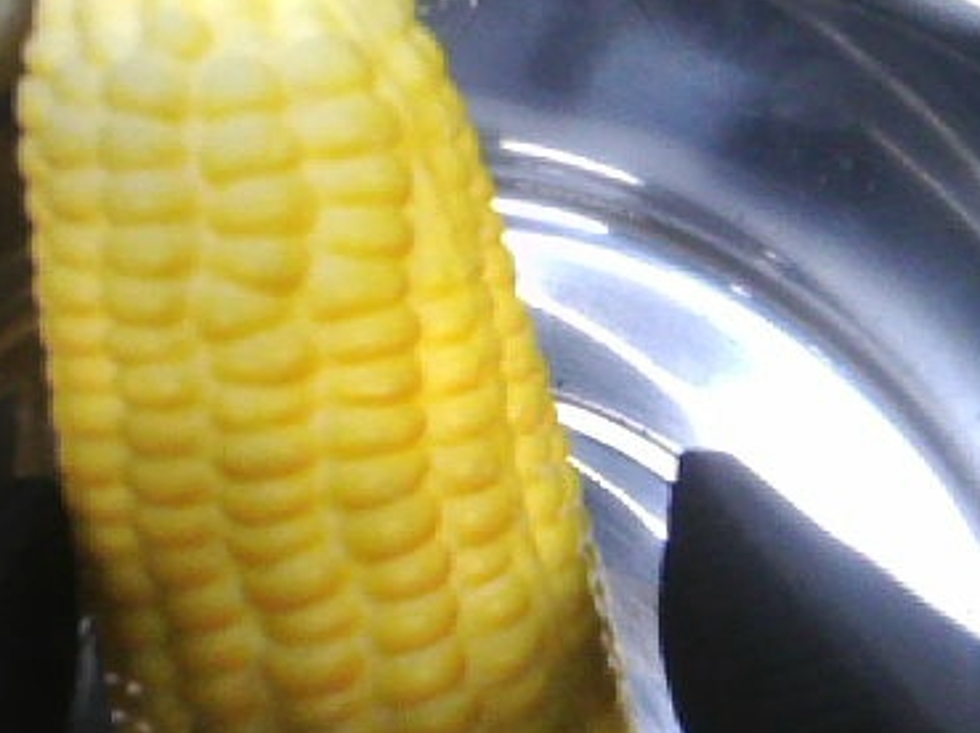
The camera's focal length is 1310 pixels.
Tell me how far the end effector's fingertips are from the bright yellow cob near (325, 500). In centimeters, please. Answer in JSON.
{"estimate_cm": 2.4}

